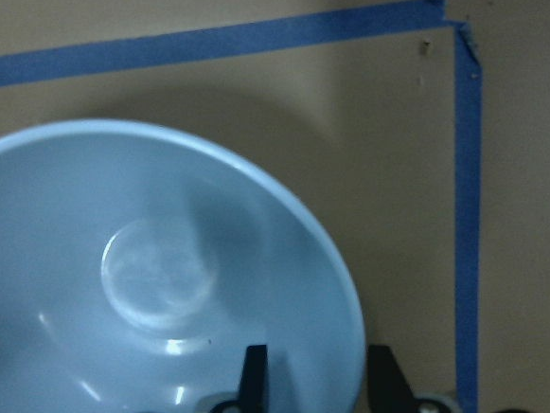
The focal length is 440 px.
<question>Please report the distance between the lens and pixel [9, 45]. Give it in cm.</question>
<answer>15.0 centimeters</answer>
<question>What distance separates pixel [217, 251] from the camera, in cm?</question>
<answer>16.8 centimeters</answer>
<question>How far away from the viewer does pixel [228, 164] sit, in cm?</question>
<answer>11.6 centimeters</answer>
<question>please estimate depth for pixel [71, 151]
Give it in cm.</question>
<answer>12.1 centimeters</answer>
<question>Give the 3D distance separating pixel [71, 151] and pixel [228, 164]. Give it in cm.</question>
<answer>4.3 centimeters</answer>
